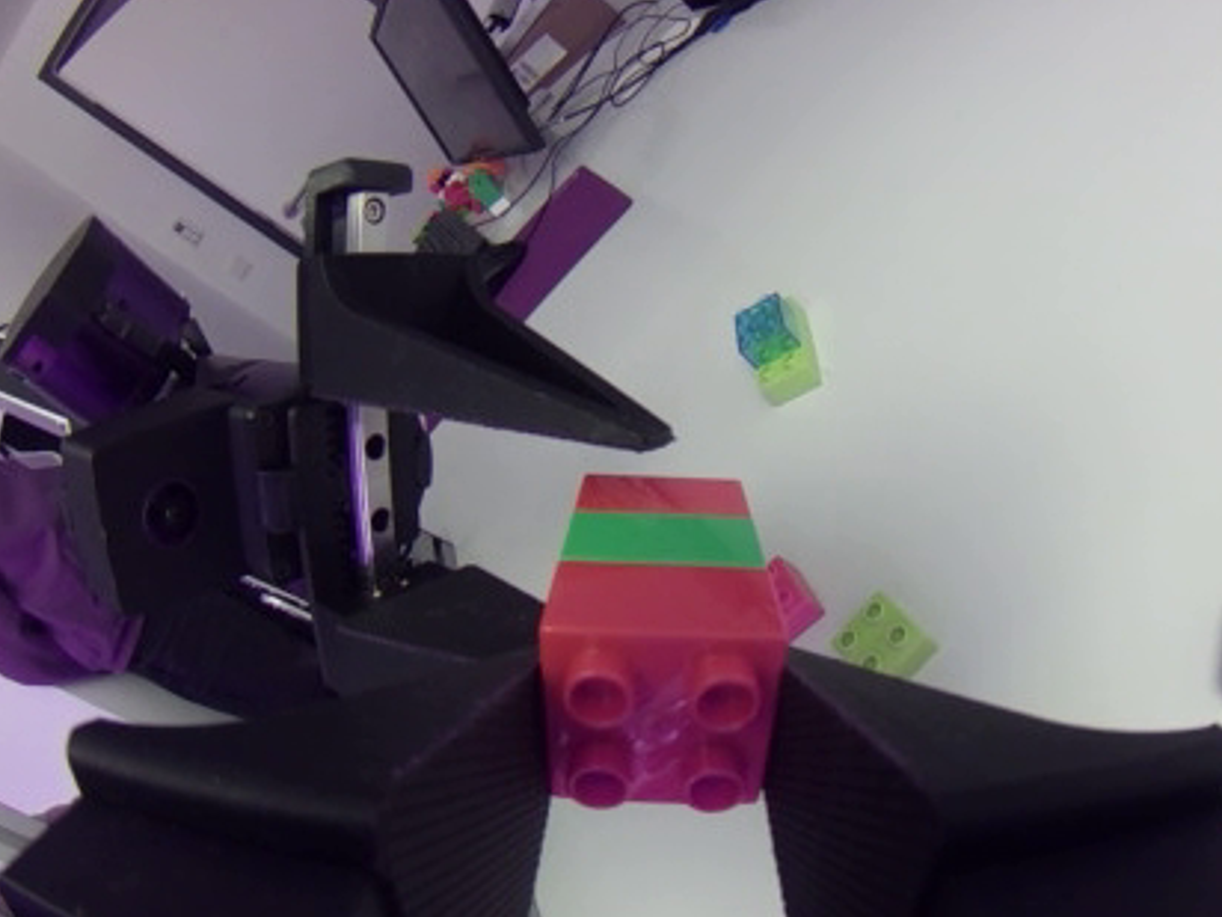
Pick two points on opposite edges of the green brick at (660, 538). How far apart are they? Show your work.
Physical size: about 3.1 cm
Edges: (568, 535), (758, 542)
Size in the image = sqrt((758 - 568)^2 + (542 - 535)^2) = 190 px
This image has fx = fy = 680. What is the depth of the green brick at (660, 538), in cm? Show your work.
Depth = focal length * physical size / size in the image = 680 * 3.1 / 190 = 11.1 cm
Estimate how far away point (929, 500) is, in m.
0.295
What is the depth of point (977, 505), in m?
0.277
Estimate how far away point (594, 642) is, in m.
0.087
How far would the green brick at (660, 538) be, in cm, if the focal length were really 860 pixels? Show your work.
Depth = focal length * physical size / size in the image = 860 * 3.1 / 190 = 14.0 cm
